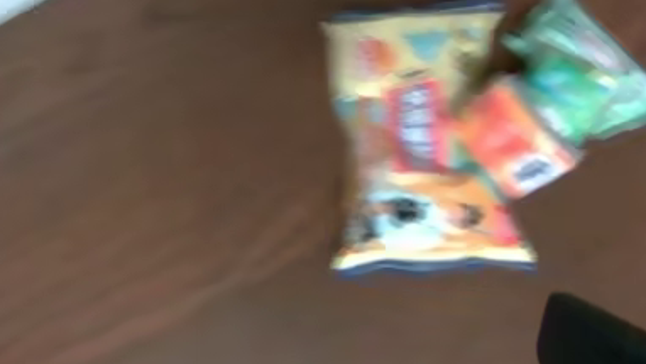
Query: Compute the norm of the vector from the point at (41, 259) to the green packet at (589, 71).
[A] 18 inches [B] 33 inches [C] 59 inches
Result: [A]
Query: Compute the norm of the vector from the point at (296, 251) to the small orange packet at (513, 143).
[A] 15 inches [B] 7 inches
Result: [B]
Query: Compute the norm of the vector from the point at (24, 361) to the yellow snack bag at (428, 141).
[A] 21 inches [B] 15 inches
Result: [B]
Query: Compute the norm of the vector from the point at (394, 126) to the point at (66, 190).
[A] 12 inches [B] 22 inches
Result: [A]
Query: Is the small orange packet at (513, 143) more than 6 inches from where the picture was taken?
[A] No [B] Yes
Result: [B]
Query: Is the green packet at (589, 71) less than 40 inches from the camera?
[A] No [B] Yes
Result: [B]
